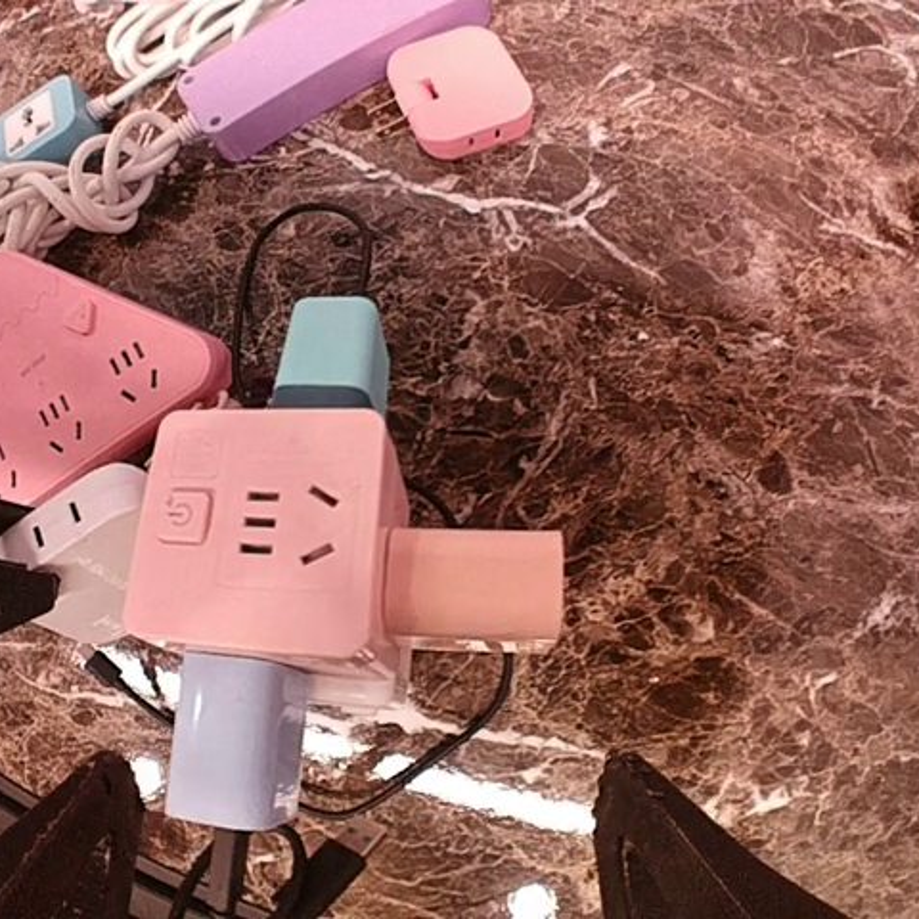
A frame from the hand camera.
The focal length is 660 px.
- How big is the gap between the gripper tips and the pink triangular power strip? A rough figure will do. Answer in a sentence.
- I estimate 23 cm.
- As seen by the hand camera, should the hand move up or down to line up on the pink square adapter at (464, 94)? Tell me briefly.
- Up, in the image.
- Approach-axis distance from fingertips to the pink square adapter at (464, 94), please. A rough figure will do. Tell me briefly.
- Approx. 25 cm.
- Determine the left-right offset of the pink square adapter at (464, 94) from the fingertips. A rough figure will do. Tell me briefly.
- About 4 cm to the right.
